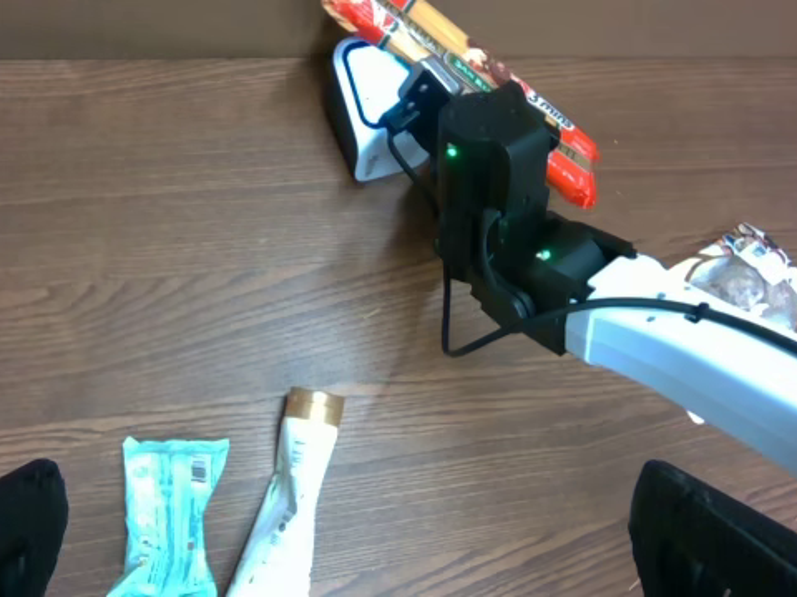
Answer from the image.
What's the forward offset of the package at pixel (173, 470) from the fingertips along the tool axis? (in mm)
262 mm
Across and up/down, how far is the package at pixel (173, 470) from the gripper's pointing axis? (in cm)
Left by 13.6 cm / down by 24.6 cm
